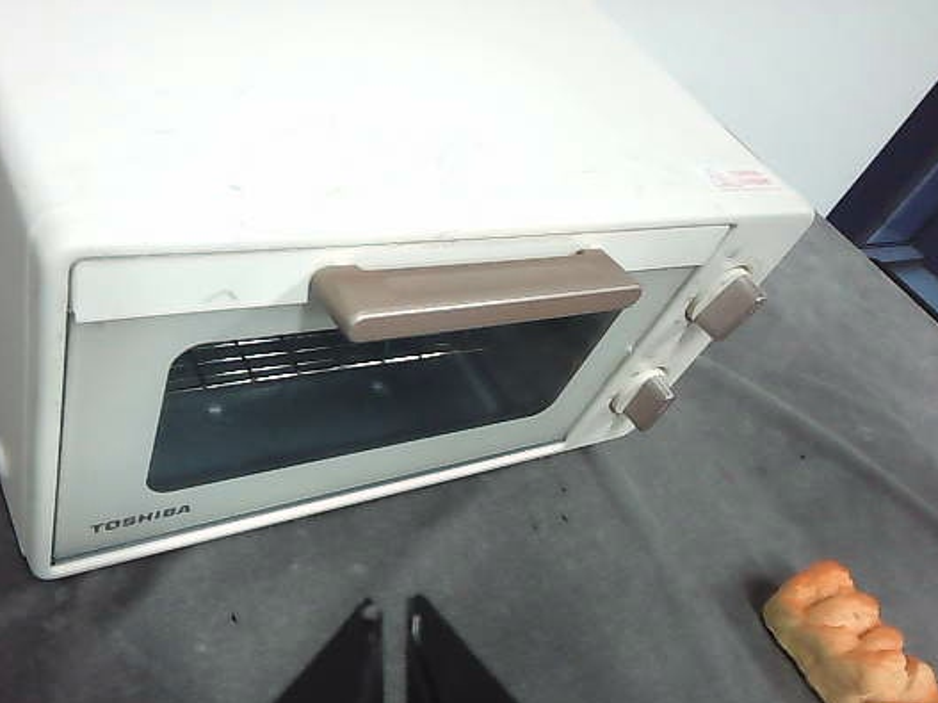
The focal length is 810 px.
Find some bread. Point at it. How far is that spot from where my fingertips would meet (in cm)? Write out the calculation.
Where the fingertips would meet: pixel (402, 622), depth ≈ 12.3 cm
Bread: pixel (855, 654), depth ≈ 44.0 cm
Ahead = object depth − fingertip depth = 44.0 − 12.3 = 31.7 cm
Right of the fingertips ≈ 24.8 cm
Down from the fingertips ≈ 9.3 cm
Total distance = √(ahead² + right² + down²) = √(31.7² + 24.8² + 9.3²) = 41.3 cm
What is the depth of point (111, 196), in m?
0.226
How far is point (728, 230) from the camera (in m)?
0.366
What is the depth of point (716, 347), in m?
0.687
